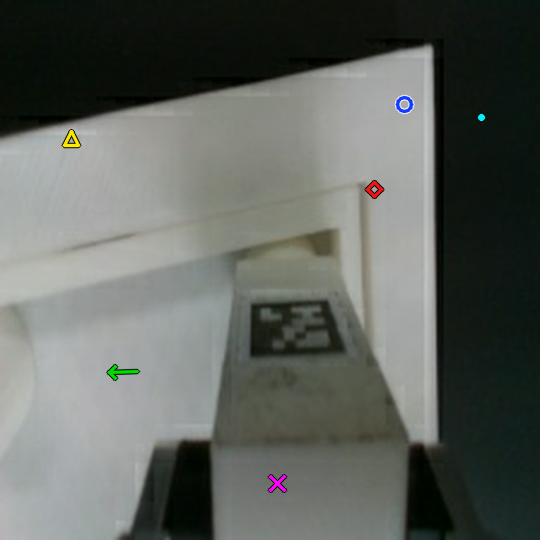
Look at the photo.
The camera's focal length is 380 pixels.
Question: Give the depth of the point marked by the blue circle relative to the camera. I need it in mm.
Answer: 113 millimeters or so.

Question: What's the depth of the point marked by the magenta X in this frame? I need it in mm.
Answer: The point marked by the magenta X sits about 61 millimeters away.

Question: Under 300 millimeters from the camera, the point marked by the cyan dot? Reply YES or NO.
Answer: YES

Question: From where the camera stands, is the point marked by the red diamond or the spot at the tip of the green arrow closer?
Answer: The point marked by the red diamond sits closer.

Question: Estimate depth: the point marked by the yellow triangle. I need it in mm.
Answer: Estimated at 111 millimeters.

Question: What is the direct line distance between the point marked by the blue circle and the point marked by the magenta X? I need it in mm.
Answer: Close to 79 millimeters.

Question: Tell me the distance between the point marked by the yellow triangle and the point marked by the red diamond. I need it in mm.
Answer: ~90 millimeters

